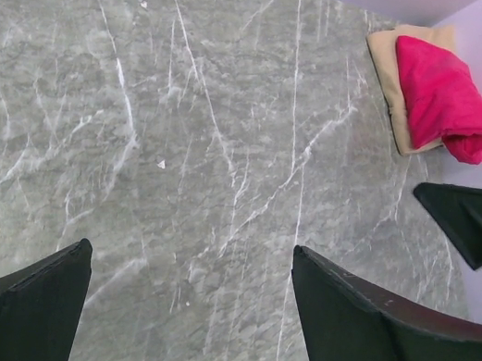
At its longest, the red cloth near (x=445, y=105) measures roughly 0.205 m.
